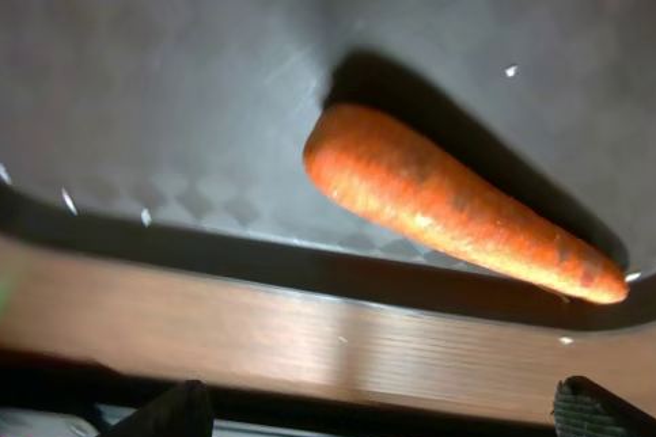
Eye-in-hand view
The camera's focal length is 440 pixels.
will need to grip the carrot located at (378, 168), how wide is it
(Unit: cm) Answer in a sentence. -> The real-world width of the carrot located at (378, 168) is close to 2.5 centimeters.
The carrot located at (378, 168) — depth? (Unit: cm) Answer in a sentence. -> The distance between the lens and the carrot located at (378, 168) is 11.9 centimeters.
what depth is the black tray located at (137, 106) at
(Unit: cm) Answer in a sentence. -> In camera coordinates, the black tray located at (137, 106) has a depth of 13.9 centimeters.
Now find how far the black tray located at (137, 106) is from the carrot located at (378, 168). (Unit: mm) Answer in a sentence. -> From the carrot located at (378, 168) to the black tray located at (137, 106) it is 82 millimeters.
